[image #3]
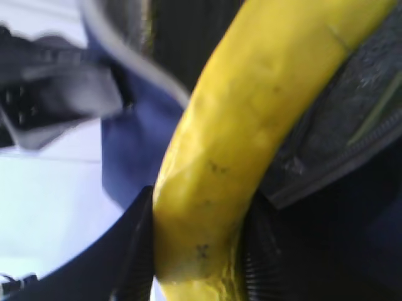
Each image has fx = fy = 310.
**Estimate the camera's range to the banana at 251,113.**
About 8.3 cm

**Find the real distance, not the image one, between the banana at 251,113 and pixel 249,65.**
About 1.3 cm

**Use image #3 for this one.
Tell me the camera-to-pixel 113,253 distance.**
About 7.3 cm

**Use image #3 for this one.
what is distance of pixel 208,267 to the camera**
About 9.5 cm

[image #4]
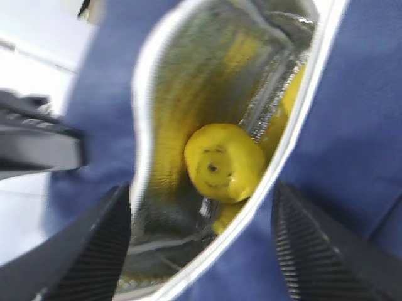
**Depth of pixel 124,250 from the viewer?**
About 11.1 cm

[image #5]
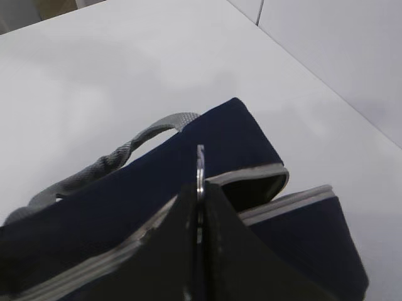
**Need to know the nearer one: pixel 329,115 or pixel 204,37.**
Pixel 329,115

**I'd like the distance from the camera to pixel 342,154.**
About 44.8 cm

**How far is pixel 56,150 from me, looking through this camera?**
About 41.6 cm

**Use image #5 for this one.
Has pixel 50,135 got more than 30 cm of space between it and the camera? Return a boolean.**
True

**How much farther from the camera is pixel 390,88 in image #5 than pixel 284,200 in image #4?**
31.6 cm

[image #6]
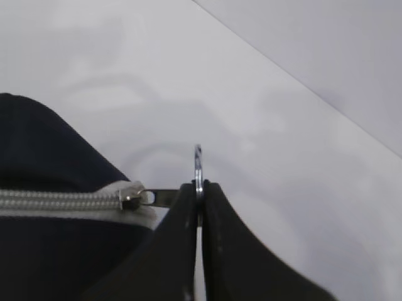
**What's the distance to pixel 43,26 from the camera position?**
About 44.5 cm

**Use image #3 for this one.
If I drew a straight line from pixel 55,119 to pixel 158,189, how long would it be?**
About 11.1 cm

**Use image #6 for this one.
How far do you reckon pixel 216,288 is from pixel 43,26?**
About 48.7 cm

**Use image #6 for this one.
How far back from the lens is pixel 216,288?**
About 6.1 cm

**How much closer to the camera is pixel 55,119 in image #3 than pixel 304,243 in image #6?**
13.8 cm

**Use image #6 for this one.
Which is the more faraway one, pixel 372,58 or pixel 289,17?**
Pixel 289,17

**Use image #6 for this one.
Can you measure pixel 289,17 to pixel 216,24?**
About 13.4 cm

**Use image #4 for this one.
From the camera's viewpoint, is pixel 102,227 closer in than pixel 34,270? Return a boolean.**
False

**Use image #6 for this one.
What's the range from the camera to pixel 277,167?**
About 35.9 cm

